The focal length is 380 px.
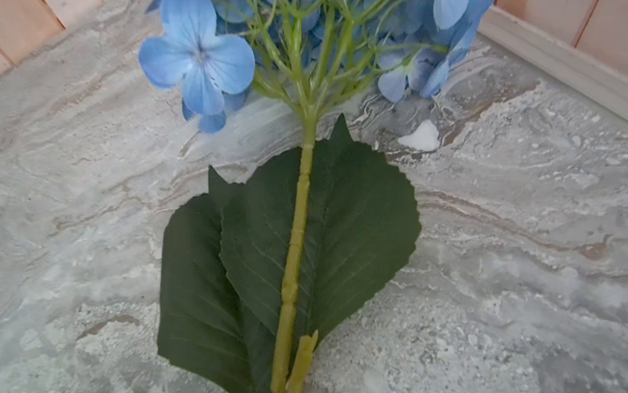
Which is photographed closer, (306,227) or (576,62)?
(306,227)

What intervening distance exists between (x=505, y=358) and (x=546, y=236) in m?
0.057

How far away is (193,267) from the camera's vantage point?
189 mm

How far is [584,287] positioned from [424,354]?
0.072 m

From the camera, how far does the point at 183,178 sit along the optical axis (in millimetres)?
239

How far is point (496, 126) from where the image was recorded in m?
0.221

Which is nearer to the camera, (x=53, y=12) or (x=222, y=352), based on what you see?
(x=222, y=352)

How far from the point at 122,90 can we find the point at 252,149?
0.135m

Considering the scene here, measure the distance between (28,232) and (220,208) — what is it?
14.6cm

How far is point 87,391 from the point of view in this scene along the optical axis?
0.605ft

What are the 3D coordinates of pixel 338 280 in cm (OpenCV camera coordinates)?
(0.9, 3.6, 17.4)

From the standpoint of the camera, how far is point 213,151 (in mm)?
245

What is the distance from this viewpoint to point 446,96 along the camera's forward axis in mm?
236

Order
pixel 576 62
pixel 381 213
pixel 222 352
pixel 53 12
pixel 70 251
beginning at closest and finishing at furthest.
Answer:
pixel 222 352, pixel 381 213, pixel 70 251, pixel 576 62, pixel 53 12

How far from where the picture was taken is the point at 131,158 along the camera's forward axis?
255 mm

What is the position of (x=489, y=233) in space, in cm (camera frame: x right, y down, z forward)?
(8.1, 1.7, 19.5)

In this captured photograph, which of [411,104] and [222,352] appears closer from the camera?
[222,352]

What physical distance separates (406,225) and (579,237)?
7.6 centimetres

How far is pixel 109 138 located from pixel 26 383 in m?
0.159

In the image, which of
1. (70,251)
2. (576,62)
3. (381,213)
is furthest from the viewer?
(576,62)

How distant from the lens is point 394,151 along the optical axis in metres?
0.224

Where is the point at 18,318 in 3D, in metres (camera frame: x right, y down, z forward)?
(-0.181, 0.070, 0.210)

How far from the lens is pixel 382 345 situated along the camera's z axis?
17.7 centimetres
